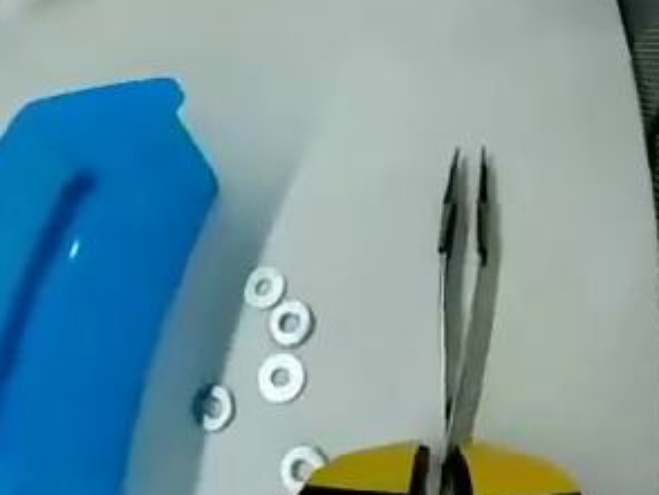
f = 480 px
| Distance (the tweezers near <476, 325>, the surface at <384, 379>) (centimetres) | 3.2 |
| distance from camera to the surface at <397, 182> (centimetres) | 17.2 |
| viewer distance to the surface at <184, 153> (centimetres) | 17.1 |
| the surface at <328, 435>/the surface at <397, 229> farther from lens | surface at <397, 229> |
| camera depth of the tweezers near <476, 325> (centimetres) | 13.6 |
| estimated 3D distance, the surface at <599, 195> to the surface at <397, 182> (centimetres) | 7.4 |
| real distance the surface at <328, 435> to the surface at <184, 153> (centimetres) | 11.1 |
